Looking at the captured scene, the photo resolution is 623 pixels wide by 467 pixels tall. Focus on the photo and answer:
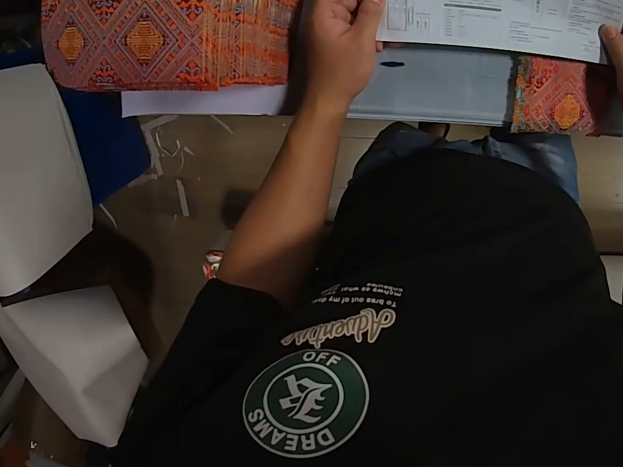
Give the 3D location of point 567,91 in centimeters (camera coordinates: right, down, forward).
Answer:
(28.7, -15.1, 35.4)

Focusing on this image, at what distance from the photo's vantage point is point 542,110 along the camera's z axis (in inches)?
14.70

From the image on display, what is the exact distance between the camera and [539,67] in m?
0.35

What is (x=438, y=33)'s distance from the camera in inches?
13.40

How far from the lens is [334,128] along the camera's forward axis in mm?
390

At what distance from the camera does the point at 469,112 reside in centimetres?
41.6

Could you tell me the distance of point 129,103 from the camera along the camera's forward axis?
53.0cm

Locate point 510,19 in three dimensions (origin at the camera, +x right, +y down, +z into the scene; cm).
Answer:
(20.1, -21.2, 32.0)

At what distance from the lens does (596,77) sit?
34.4 centimetres

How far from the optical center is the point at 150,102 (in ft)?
1.71

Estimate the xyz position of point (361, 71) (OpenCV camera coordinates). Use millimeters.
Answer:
(48, -158, 363)

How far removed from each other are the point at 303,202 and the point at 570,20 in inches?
13.66

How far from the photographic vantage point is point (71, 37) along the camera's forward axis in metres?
0.29
